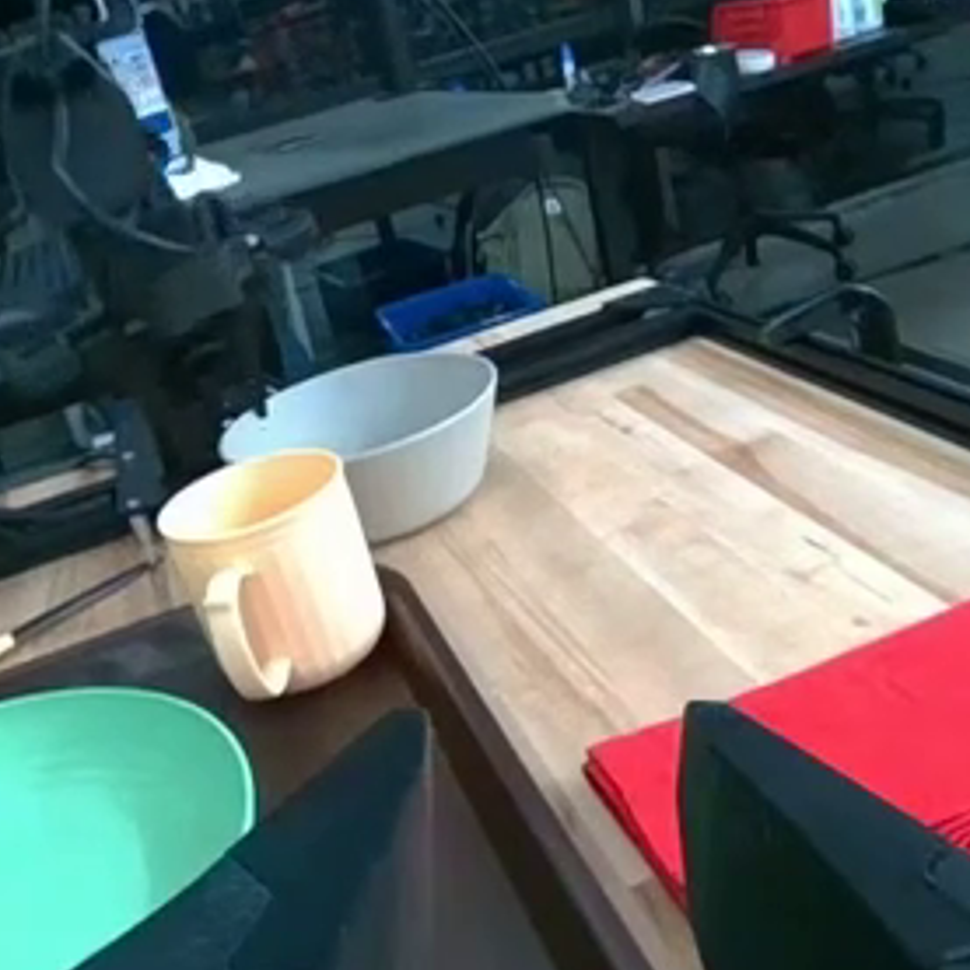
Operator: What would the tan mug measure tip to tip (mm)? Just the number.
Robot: 113
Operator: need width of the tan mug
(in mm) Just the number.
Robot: 80
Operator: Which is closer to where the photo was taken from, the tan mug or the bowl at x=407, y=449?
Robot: tan mug
